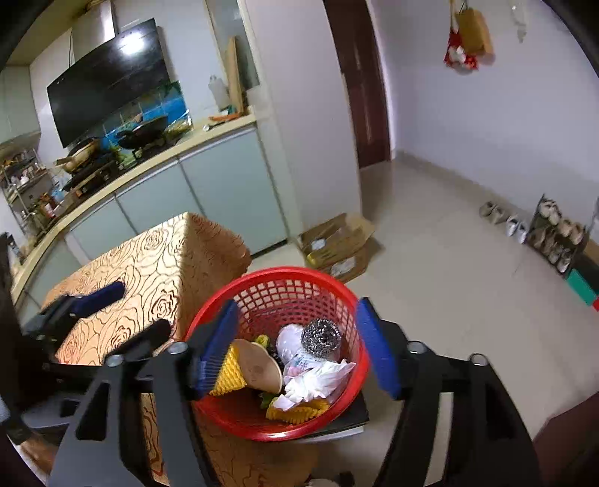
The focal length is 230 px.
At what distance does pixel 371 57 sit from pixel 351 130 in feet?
4.466

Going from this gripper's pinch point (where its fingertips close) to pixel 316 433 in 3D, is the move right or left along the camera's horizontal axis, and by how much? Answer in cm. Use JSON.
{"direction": "right", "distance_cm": 2.9}

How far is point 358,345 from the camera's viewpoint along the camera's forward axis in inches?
8.48

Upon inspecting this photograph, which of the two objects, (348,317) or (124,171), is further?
(124,171)

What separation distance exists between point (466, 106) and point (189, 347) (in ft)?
6.211

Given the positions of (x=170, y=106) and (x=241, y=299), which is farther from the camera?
(x=170, y=106)

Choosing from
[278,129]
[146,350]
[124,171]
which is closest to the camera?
[146,350]

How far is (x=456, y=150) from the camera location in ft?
4.520

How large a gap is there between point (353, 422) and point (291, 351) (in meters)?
0.163

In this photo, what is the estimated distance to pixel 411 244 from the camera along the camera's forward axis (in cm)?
118.0

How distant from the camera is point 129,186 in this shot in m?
0.828

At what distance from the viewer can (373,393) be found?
2.201 ft

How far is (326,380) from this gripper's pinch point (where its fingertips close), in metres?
0.127

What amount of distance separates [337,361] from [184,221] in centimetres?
40.9

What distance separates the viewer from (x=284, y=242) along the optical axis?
1.420 metres

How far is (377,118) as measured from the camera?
1804 mm

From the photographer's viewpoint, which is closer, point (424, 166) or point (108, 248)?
point (108, 248)

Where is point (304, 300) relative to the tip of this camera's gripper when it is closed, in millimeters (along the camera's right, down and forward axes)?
(8, 38, 182)

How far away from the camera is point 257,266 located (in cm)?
132.7

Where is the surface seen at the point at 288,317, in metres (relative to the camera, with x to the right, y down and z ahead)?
(-0.013, 0.108, 0.340)

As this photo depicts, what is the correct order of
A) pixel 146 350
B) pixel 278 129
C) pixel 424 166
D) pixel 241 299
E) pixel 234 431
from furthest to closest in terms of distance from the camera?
pixel 424 166 → pixel 278 129 → pixel 241 299 → pixel 234 431 → pixel 146 350

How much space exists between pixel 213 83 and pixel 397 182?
1558mm

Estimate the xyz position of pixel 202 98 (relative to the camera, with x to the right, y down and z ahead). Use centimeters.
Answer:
(-61.3, -95.4, 117.9)

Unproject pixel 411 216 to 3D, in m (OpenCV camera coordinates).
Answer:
(0.741, -0.194, 1.363)

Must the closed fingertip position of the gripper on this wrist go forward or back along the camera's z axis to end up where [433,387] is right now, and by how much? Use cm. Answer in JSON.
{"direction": "back", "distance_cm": 7.4}

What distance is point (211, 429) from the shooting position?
0.613 ft

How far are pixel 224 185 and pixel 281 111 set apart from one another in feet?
1.568
